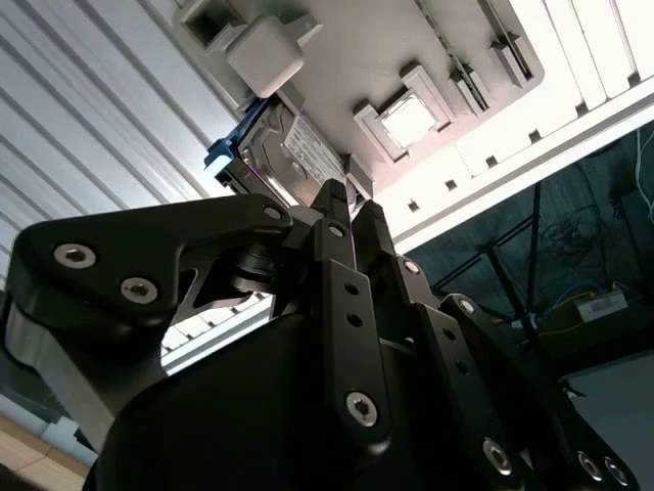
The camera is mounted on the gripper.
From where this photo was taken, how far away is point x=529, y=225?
51.4in
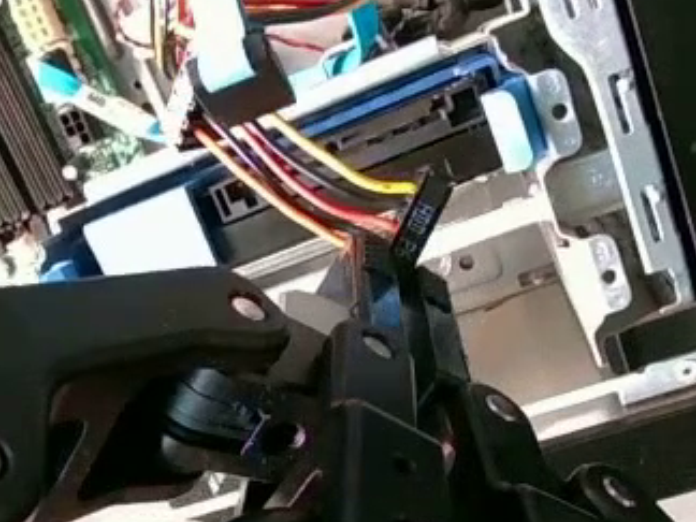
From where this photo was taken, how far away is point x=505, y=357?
10.9in
